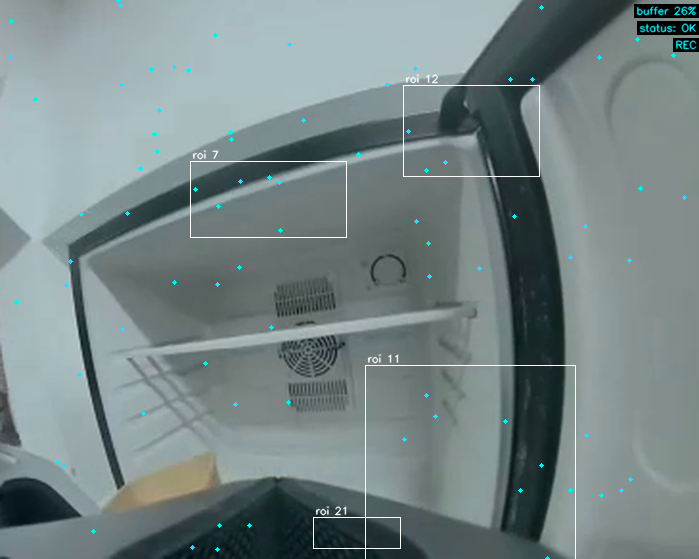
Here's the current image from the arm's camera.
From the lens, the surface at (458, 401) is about 277 millimeters away.
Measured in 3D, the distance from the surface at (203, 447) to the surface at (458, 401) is 364 millimeters.
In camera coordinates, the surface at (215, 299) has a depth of 427 millimeters.
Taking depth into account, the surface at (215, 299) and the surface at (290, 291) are 127 millimeters apart.
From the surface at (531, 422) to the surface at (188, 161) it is 673 millimeters.
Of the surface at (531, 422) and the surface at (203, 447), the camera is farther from the surface at (203, 447).
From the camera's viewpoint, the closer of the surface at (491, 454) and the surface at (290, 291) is the surface at (491, 454).
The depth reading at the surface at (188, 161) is 543 millimeters.
